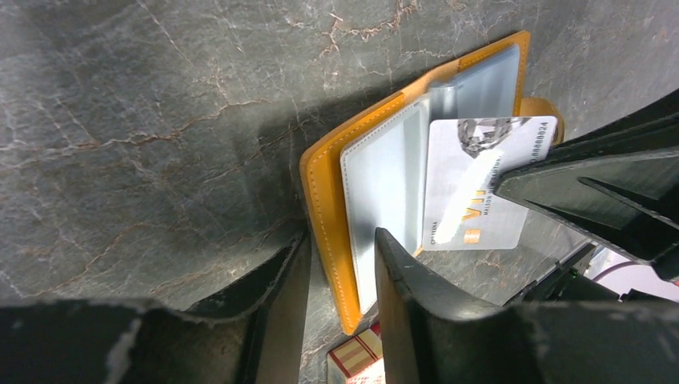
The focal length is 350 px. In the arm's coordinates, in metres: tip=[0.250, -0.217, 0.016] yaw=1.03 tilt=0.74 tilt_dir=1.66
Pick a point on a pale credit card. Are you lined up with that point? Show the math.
Pale credit card: pixel (480, 147)
Where the gripper would land, going straight down: (340, 236)
Error right in the image ≈ 0.069 m
Error up in the image ≈ 0.030 m
Image right, in the arm's axes = (cos(yaw), sin(yaw)) = (cos(1.03), sin(1.03)) = (0.515, 0.857)
Image up, in the arm's axes = (-sin(yaw), cos(yaw)) = (-0.857, 0.515)
Move = error right · image right + error up · image up = 0.069 · (0.515, 0.857) + 0.030 · (-0.857, 0.515) = (0.010, 0.075) m
New position = tip + move = (0.250, -0.217) + (0.010, 0.075) = (0.260, -0.142) m
Distance to move = √(0.010² + 0.075²) = 0.076 m
Lined up (within 0.02 m)? 0.076 ≥ 0.02, so no
